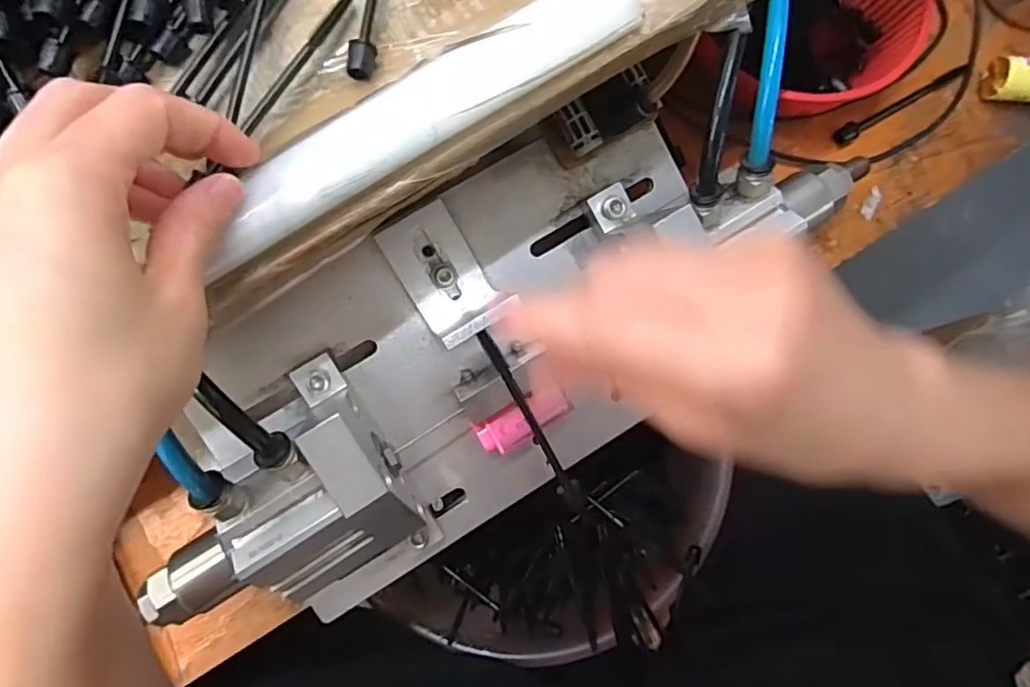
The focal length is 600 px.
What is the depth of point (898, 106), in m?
0.367
